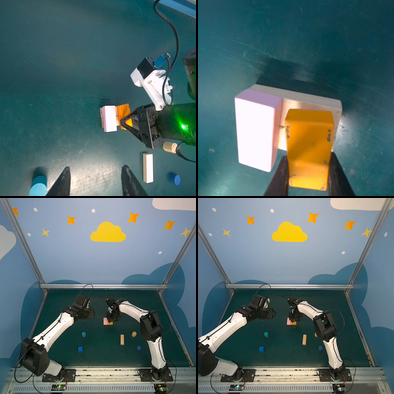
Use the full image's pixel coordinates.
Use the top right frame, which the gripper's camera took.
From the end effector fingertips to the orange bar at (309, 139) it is 1.3 in.
